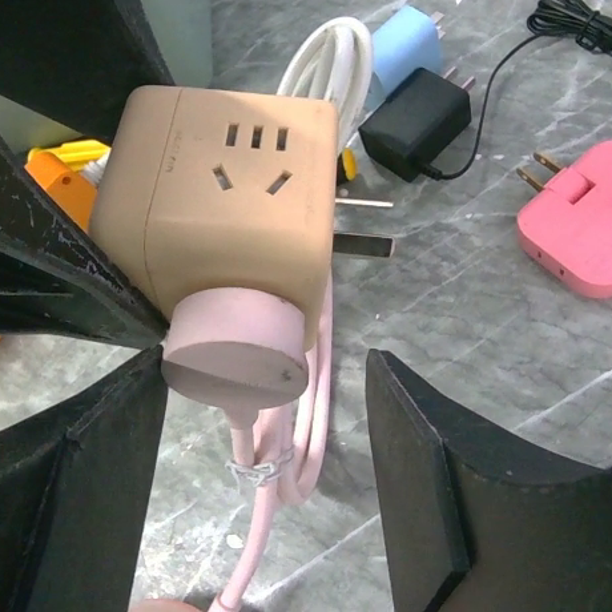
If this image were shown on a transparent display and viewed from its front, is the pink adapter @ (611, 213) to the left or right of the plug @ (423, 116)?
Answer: Right
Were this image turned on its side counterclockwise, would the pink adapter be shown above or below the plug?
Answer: Above
